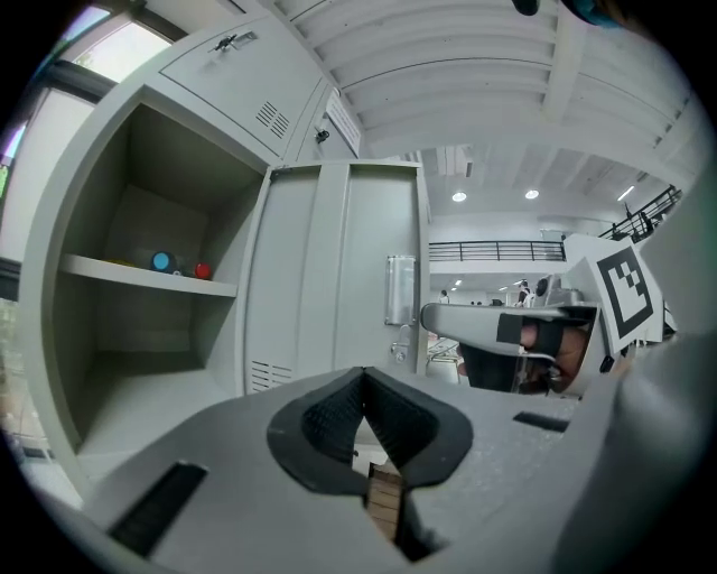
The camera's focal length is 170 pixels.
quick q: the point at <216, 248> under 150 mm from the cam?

No

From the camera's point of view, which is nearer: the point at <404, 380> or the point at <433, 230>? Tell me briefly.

The nearer one is the point at <404, 380>.

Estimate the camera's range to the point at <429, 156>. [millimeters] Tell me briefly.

3714 mm, roughly.

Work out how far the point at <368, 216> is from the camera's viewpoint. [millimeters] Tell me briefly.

The depth is 231 mm.

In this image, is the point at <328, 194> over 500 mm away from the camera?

No

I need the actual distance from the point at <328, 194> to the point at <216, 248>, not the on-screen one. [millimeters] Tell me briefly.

Close to 322 mm.

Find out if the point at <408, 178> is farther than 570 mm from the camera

No

